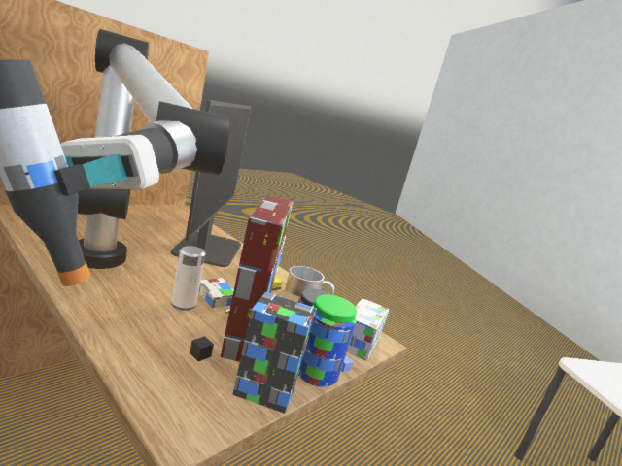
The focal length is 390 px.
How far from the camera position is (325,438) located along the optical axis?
4.673 feet

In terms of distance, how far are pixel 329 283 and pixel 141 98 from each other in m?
0.602

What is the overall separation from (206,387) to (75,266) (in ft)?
1.041

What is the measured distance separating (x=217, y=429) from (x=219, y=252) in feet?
2.159

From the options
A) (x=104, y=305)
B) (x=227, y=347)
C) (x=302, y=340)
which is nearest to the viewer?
(x=302, y=340)

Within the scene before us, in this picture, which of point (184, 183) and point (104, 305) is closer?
point (104, 305)

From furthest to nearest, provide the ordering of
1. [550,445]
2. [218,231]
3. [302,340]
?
[550,445] > [218,231] > [302,340]

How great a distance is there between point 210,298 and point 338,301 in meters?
0.326

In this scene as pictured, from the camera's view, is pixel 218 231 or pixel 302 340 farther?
pixel 218 231

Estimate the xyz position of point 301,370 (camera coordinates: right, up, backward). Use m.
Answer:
(-0.017, -0.252, -0.720)

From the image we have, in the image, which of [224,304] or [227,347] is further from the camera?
[224,304]

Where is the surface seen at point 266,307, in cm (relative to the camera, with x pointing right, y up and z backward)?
(-7.0, -11.7, -61.8)

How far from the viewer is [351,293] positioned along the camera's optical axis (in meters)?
2.699

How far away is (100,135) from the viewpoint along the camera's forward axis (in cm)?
89.6

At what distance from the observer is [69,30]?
1112 mm

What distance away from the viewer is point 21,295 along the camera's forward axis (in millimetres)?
1279

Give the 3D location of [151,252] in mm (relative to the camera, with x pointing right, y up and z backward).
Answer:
(-442, -55, -1086)

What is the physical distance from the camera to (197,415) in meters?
0.591

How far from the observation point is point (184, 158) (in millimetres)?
558

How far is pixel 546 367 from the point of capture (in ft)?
7.755

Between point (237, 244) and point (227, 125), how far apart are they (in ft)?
2.389

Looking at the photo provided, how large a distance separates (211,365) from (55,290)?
0.379 m

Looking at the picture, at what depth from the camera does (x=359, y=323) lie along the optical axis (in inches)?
32.56
